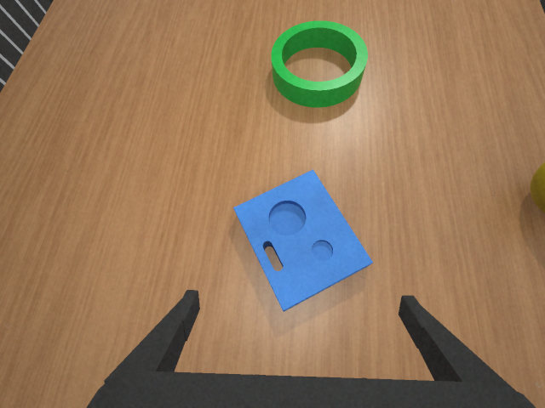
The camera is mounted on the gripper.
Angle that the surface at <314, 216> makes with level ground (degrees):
0 degrees
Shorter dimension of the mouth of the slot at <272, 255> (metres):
0.008 m
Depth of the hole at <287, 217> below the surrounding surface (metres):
0.007 m
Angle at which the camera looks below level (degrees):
68 degrees
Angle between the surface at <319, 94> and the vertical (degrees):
1 degree
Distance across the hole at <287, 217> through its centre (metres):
0.030 m
